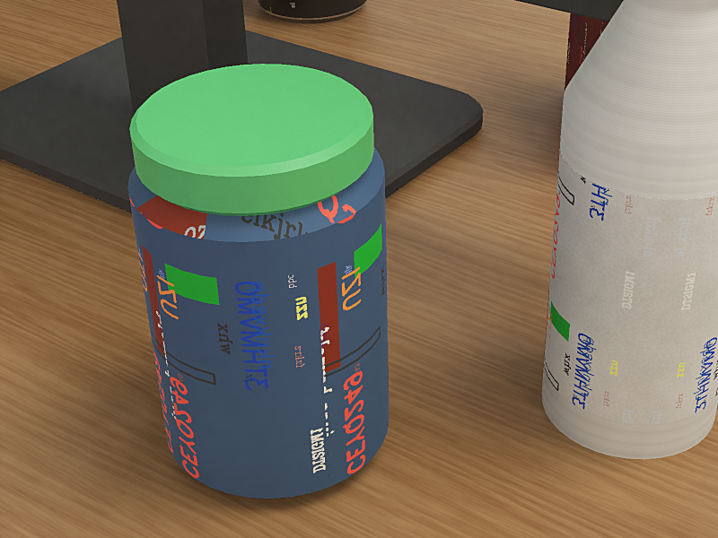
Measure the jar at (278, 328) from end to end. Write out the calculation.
True size ~ 13.2 cm
Endpoints: (238, 65), (304, 494)
Apparent size = sqrt((304 - 238)**2 + (494 - 65)**2) = 434 px
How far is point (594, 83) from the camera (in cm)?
33.3
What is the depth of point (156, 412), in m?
0.410
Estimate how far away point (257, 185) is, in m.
0.308
